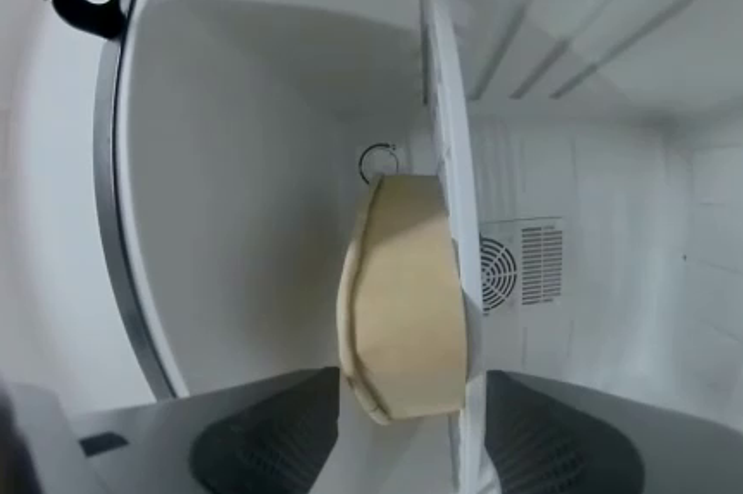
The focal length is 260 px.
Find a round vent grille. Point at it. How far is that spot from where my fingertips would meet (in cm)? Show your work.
Where the fingertips would meet: pixel (394, 376), depth ≈ 10.7 cm
Round vent grille: pixel (497, 259), depth ≈ 26.3 cm
Forward = object depth - fingertip depth = 26.3 - 10.7 = 15.6 cm
Right of the fingertips ≈ 9.7 cm
Down from the fingertips ≈ -4.8 cm
Total distance = √(forward² + right² + down²) = √(15.6² + 9.7² + (-4.8)²) = 19.0 cm
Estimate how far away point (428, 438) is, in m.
0.251
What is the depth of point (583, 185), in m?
0.246
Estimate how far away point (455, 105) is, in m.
0.088
